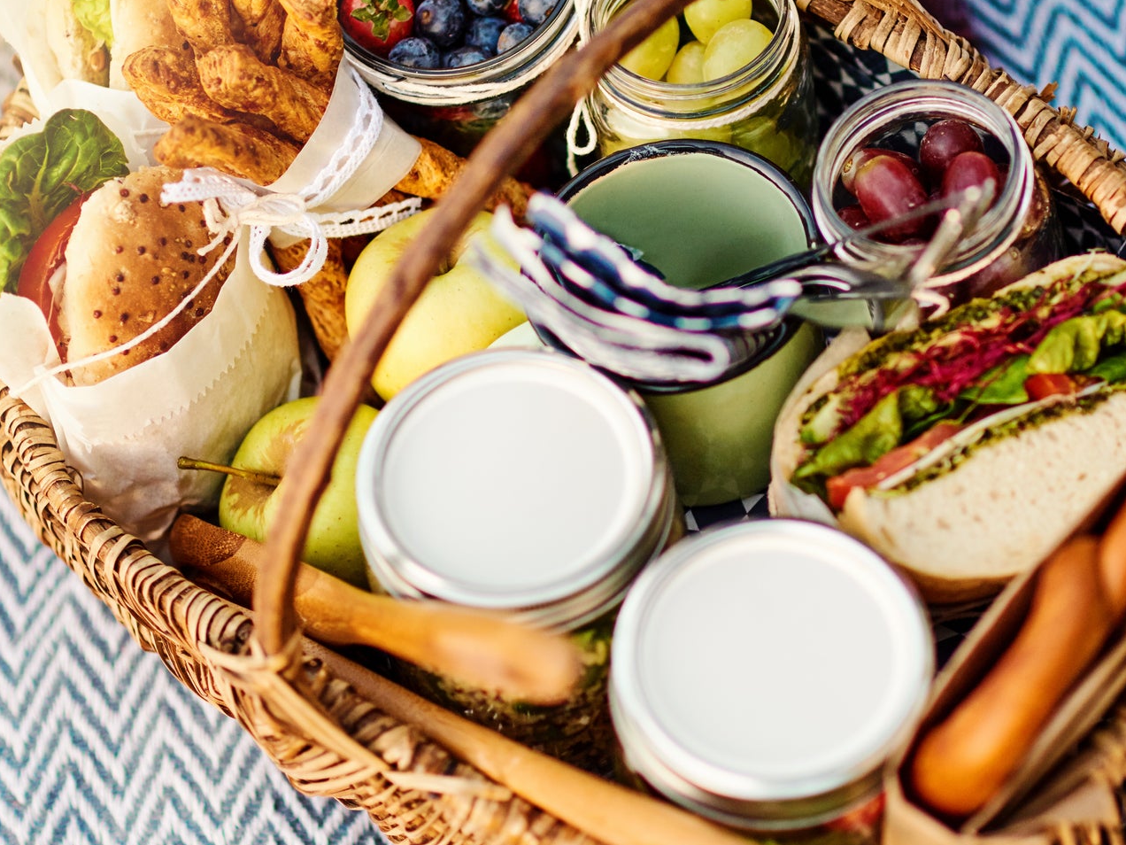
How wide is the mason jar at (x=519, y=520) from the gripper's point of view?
9.0 centimetres
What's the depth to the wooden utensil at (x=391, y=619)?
53.1 centimetres
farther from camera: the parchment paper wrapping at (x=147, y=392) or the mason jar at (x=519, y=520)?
the parchment paper wrapping
